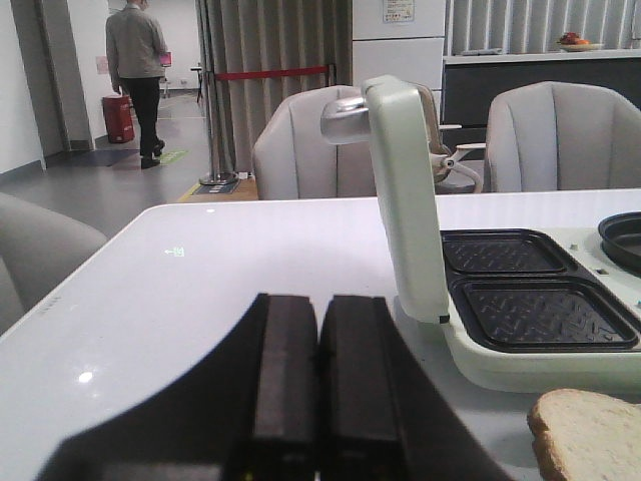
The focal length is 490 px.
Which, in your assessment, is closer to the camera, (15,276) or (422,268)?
(422,268)

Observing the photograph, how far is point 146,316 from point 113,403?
0.476 ft

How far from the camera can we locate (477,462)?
0.07 m

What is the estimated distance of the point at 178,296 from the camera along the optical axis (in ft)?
1.93

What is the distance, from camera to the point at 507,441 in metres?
0.35

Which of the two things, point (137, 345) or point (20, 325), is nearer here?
point (137, 345)

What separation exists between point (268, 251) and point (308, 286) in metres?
0.13

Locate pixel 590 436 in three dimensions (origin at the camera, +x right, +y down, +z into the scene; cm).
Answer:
(16.3, 13.2, 30.0)

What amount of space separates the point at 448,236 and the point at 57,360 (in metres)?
0.43

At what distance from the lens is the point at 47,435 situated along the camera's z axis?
1.238 ft

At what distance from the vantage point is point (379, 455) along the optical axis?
7.1 cm

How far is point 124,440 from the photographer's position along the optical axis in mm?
65

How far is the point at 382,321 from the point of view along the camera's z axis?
102 millimetres

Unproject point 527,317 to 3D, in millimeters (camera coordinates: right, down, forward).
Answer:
(169, 81, 406)

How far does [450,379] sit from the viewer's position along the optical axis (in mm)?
418

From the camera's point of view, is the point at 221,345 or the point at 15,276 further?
the point at 15,276

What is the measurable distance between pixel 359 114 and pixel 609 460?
0.27 meters

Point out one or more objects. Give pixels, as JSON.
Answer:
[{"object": "person", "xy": [135, 70]}]
